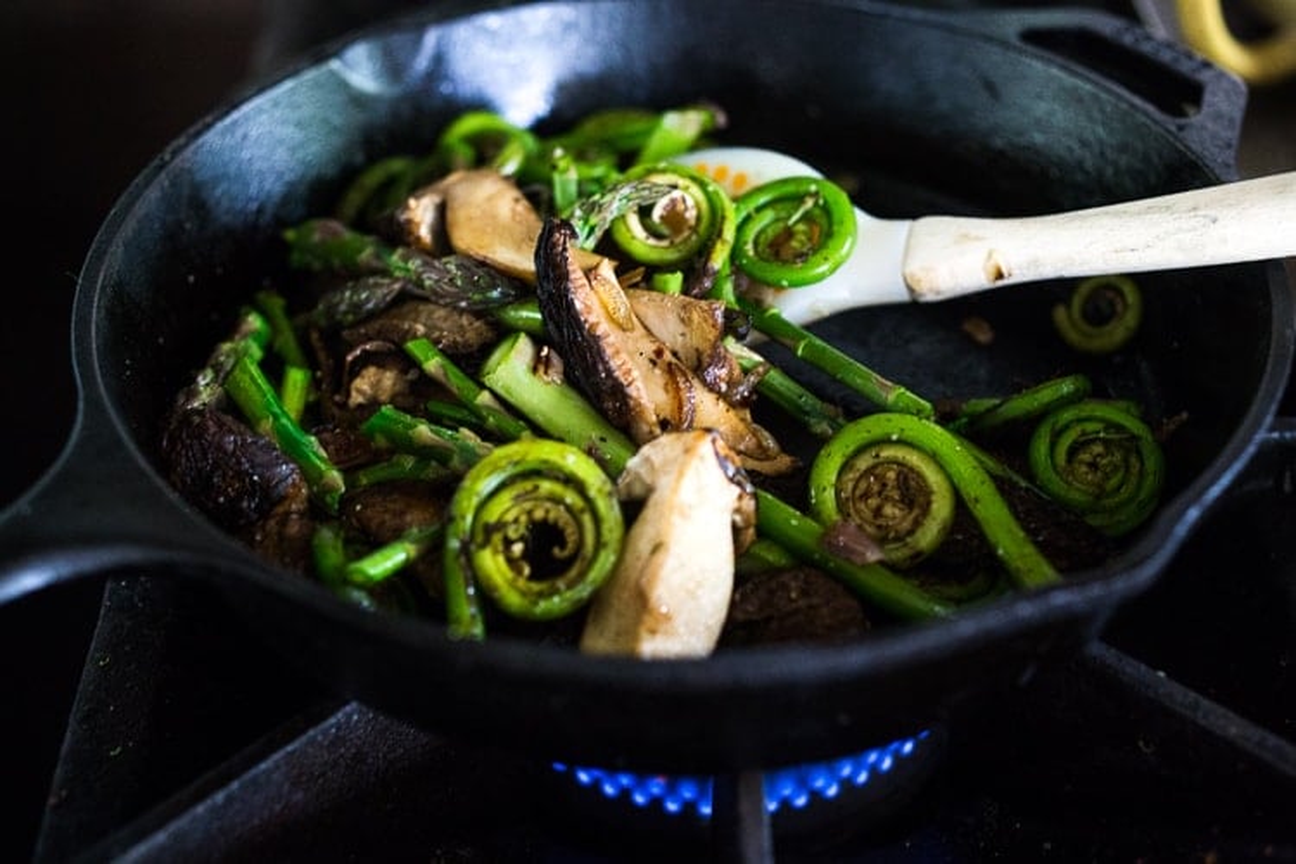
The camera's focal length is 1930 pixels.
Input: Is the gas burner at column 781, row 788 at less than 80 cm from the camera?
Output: Yep
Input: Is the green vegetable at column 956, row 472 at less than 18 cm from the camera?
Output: Nope
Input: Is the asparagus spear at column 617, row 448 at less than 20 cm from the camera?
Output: Nope
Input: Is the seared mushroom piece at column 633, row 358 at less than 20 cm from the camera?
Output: Nope
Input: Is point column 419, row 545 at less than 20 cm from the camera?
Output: Nope
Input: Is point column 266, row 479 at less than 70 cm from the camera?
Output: Yep
